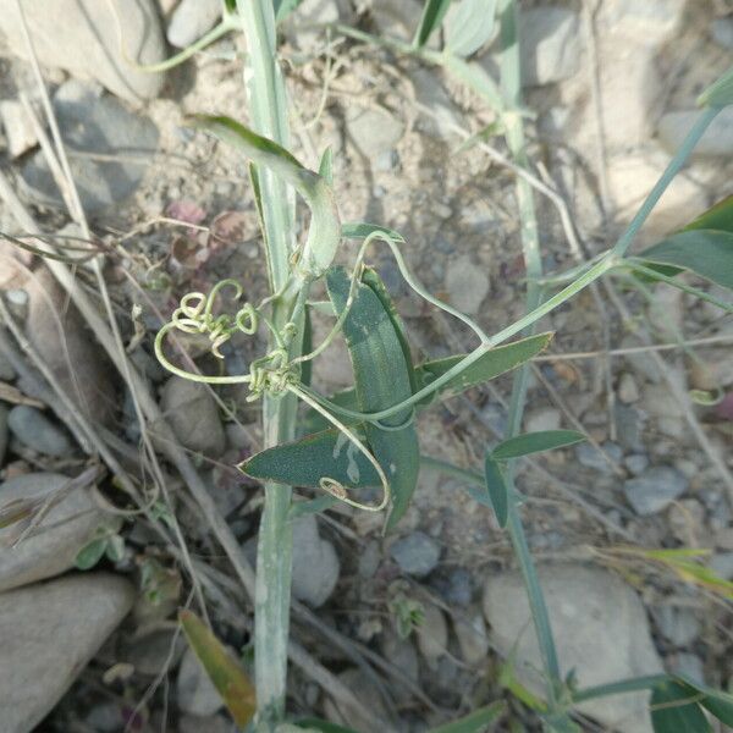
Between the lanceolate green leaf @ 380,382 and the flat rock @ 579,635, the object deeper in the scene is the flat rock.
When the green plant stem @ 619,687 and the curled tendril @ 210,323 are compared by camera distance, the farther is the green plant stem.
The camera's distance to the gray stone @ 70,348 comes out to 11 inches.
